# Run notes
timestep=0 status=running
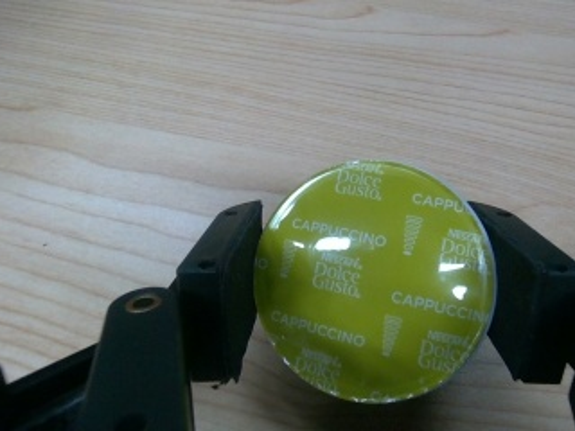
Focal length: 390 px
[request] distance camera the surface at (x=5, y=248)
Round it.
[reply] 13 centimeters
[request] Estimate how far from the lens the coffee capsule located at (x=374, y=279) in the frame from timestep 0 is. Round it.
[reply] 8 centimeters
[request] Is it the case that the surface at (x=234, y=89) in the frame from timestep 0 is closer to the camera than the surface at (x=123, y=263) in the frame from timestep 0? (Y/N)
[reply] N
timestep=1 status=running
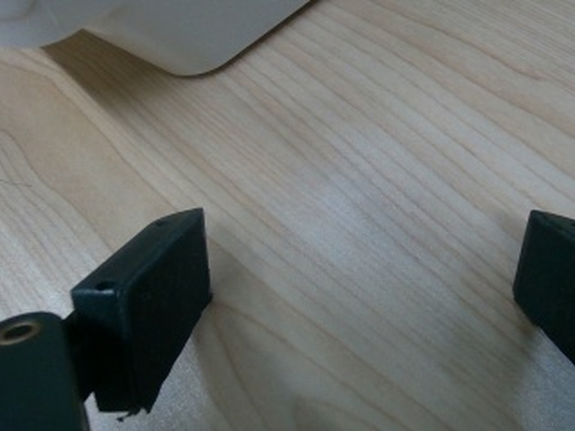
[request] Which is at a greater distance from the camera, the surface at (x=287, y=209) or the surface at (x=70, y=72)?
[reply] the surface at (x=70, y=72)
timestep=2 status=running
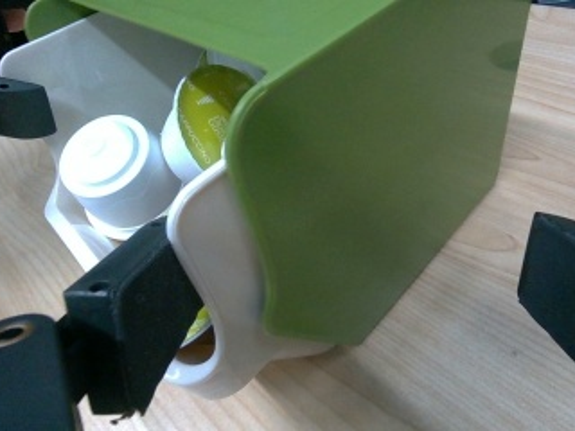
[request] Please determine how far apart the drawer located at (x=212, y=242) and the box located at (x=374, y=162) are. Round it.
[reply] 5 centimeters
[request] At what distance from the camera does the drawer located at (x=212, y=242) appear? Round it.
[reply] 8 centimeters
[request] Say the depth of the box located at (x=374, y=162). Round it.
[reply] 11 centimeters
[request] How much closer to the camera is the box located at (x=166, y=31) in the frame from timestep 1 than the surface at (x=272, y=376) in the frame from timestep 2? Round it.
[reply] 5 centimeters
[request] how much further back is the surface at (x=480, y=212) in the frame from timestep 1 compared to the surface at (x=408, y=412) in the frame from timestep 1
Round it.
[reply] 2 centimeters
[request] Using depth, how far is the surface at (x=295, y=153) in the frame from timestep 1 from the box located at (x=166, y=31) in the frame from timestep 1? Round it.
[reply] 5 centimeters
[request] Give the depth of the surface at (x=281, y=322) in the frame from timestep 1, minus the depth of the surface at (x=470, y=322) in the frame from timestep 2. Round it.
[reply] -6 centimeters
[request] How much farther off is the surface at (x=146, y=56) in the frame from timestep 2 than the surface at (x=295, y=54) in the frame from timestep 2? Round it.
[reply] 10 centimeters
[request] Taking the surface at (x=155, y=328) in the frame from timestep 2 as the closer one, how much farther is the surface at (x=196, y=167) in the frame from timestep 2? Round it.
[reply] 8 centimeters
